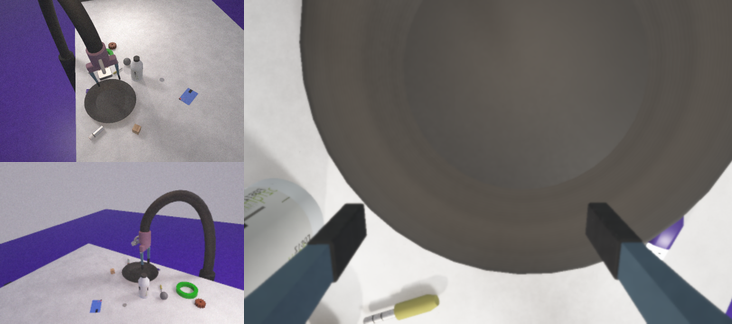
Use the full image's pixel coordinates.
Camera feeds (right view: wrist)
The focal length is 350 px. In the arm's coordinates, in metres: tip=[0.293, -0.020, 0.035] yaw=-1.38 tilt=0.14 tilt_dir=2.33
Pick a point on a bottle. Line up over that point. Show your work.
Bottle: at (251, 240)
Spot straight below the gripper: (492, 157)
Gap right in the image ~ -0.126 m
Gap up in the image ~ -0.035 m
Image right, in the arm's axes = (cos(yaw), sin(yaw)) = (cos(-1.38), sin(-1.38)) = (0.190, -0.982)
Image up, in the arm's axes = (-sin(yaw), cos(yaw)) = (0.982, 0.190)
Move = gap right * image right + gap up * image up = -0.126 * (0.190, -0.982) + (-0.035) * (0.982, 0.190) = (-0.058, 0.117) m
New position = tip + move = (0.293, -0.020) + (-0.058, 0.117) = (0.235, 0.097) m
Length of the move = sqrt((-0.058)**2 + 0.117**2) = 0.131 m
Already lined up (within 0.02 m)? 0.131 >= 0.02, so no
